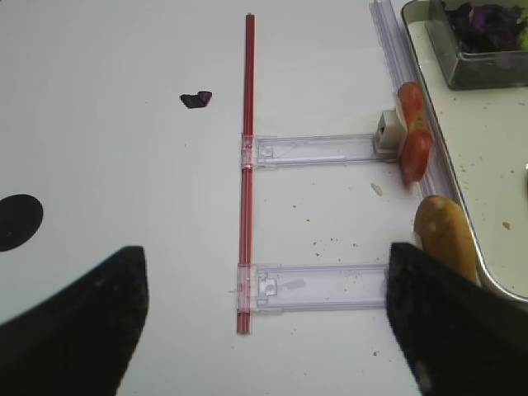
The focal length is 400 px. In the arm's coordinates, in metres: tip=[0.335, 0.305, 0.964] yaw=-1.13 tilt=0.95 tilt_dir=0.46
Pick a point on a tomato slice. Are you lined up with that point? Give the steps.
Tomato slice: pixel (413, 157)
Where the gripper would land if lowered straight down: (272, 374)
Offset right in the image ≈ 0.123 m
Offset up in the image ≈ 0.159 m
Image right, in the arm's axes = (cos(yaw), sin(yaw)) = (cos(-1.13), sin(-1.13)) = (0.427, -0.904)
Image up, in the arm's axes = (-sin(yaw), cos(yaw)) = (0.904, 0.427)
Move = offset right × image right + offset up × image up = 0.123 × (0.427, -0.904) + 0.159 × (0.904, 0.427) = (0.196, -0.043) m
New position = tip + move = (0.335, 0.305) + (0.196, -0.043) = (0.531, 0.262) m
Distance to move = √(0.196² + (-0.043)²) = 0.201 m
Lined up (within 0.02 m)? 0.201 ≥ 0.02, so no
